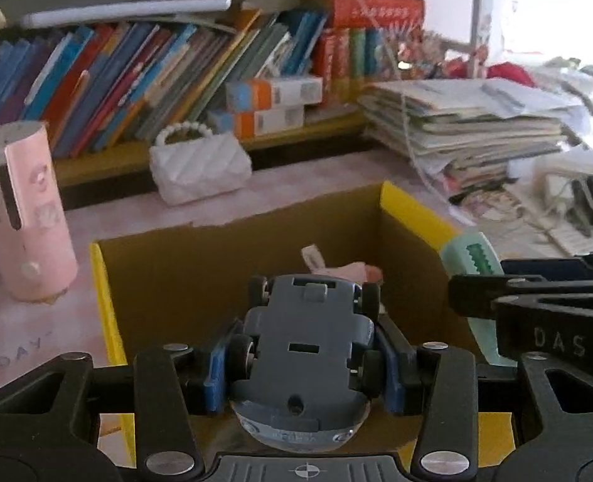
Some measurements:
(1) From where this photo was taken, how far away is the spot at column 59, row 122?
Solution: 603 mm
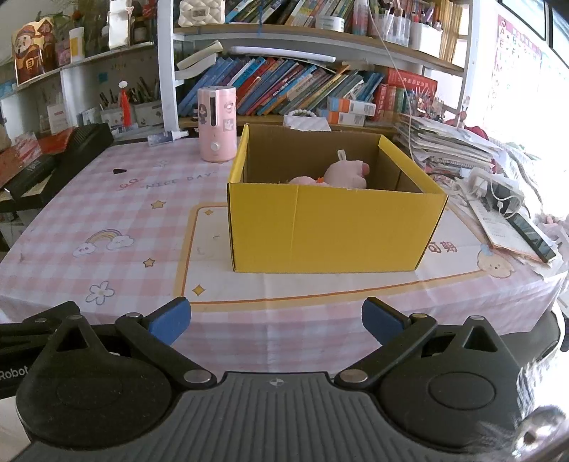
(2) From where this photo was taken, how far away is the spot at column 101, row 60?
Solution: 699 mm
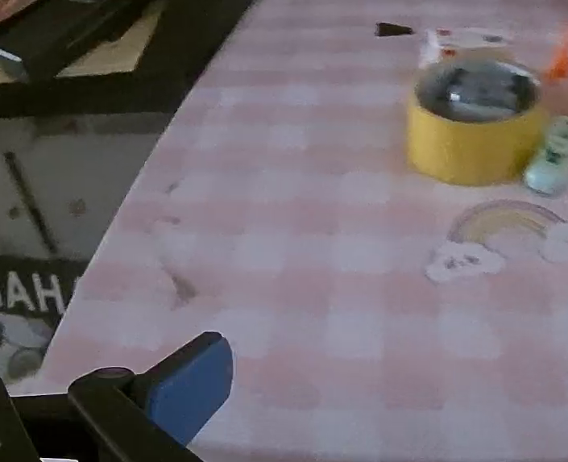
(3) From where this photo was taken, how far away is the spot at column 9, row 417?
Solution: 85 mm
